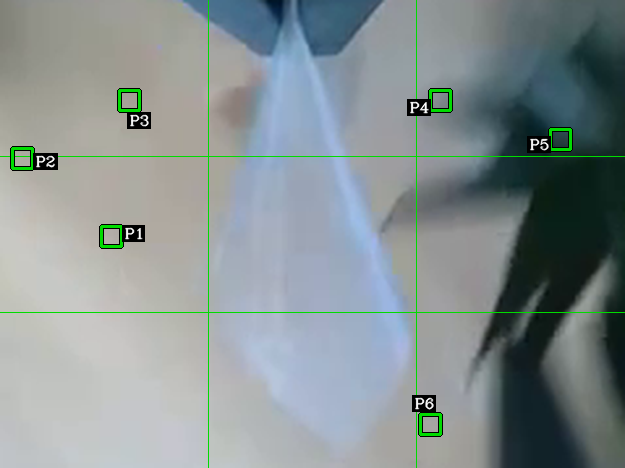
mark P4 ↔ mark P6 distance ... 6.4 inches
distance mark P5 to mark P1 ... 8.7 inches
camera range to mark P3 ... 13.0 inches
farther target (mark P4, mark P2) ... Mark P2
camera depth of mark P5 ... 8.1 inches
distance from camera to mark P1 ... 14.5 inches
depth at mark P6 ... 15.6 inches
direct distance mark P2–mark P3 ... 2.3 inches
